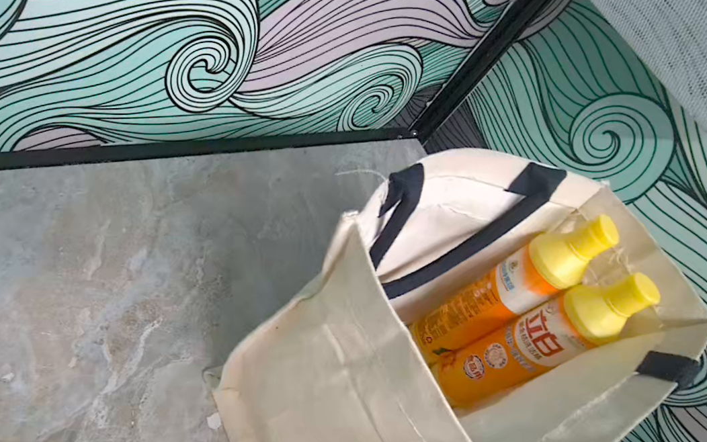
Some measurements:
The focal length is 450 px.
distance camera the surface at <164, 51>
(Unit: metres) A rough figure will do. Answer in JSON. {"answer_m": 0.50}
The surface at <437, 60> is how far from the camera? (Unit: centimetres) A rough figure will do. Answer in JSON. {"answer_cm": 84}
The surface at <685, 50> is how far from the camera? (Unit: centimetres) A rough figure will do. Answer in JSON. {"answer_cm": 66}
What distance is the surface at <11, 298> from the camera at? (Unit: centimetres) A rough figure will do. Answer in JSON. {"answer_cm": 35}
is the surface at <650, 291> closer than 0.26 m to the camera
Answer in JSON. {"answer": false}
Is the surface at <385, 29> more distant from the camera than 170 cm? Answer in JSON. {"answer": false}
